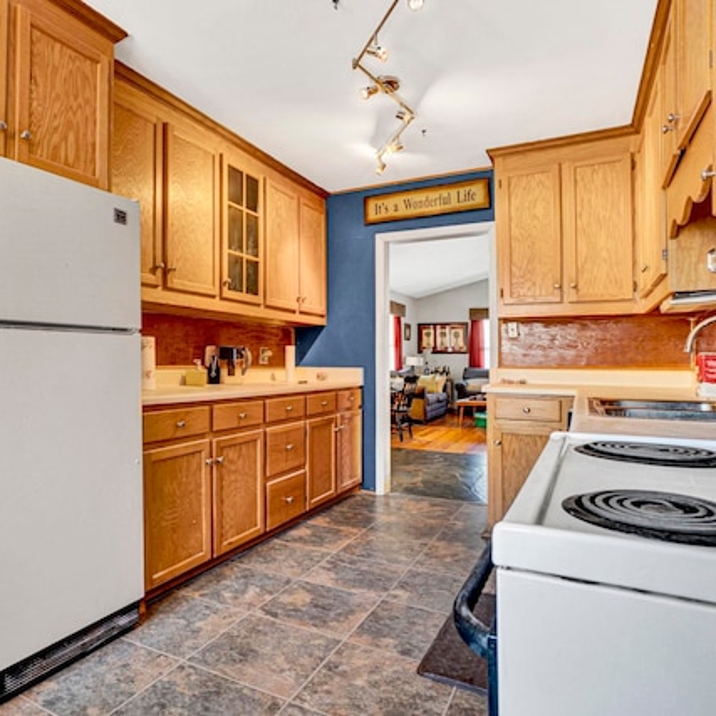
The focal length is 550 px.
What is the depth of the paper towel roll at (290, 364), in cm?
425.4
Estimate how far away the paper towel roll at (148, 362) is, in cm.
276.8
